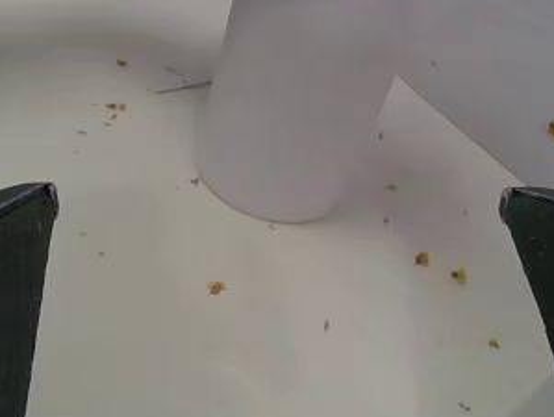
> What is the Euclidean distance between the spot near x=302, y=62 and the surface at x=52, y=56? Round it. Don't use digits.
seventeen centimetres
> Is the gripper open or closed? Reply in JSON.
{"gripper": "open"}
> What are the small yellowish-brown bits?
Crumbs or bits of debris
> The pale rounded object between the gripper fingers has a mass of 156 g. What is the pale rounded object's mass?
The pale rounded object's mass is 156 g.
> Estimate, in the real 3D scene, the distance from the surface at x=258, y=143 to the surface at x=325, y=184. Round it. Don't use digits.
four centimetres
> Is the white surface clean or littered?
The white surface is littered with small bits.
